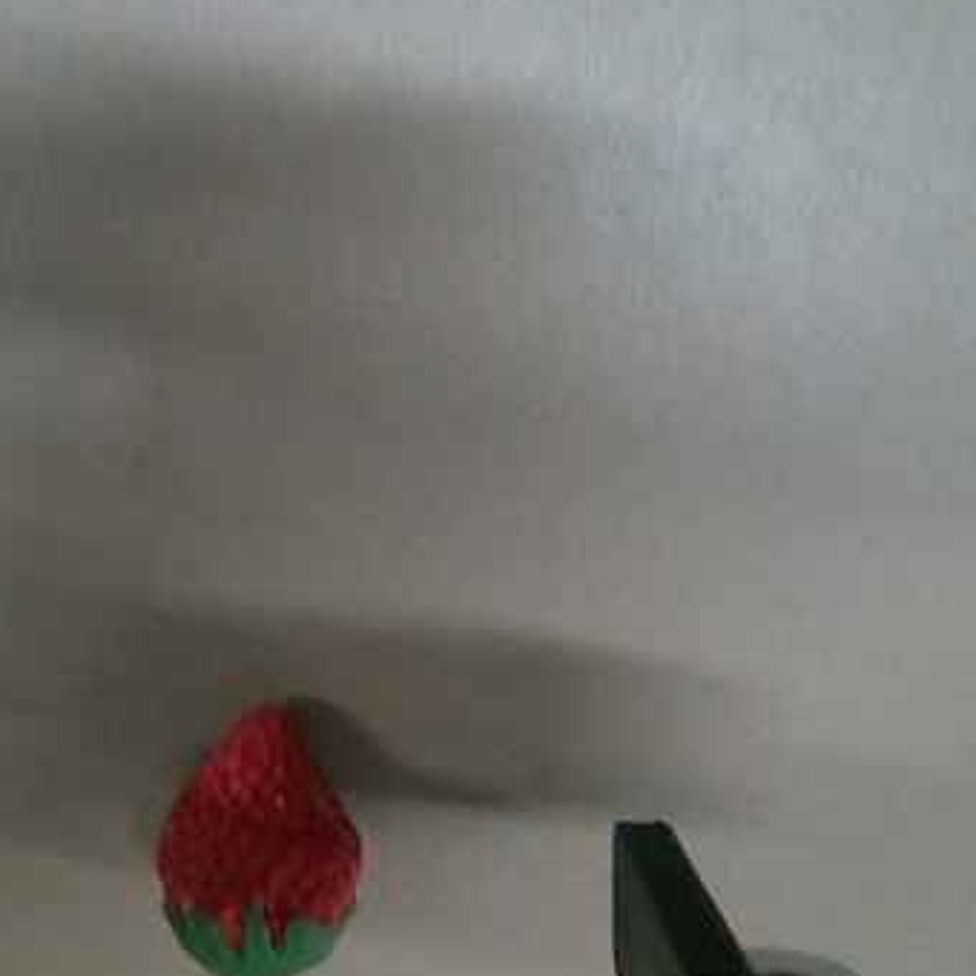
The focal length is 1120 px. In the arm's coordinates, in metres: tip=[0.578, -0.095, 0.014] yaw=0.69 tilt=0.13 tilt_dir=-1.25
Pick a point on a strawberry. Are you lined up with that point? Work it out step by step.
Strawberry: pixel (256, 845)
Spot straight below the gripper: (289, 853)
Offset right in the image: about -0.004 m
Offset up in the image: about 0.002 m
Image right, in the arm's axes = (cos(yaw), sin(yaw)) = (cos(0.69), sin(0.69)) = (0.771, 0.637)
Image up, in the arm's axes = (-sin(yaw), cos(yaw)) = (-0.637, 0.771)
Move = offset right * image right + offset up * image up = -0.004 * (0.771, 0.637) + 0.002 * (-0.637, 0.771) = (-0.004, -0.001) m
Target = tip + move = (0.578, -0.095) + (-0.004, -0.001) = (0.574, -0.096) m
Length of the move = sqrt((-0.004)^2 + (-0.001)^2) = 0.004 m
Lined up (within 0.02 m)? 0.004 < 0.02, so yes
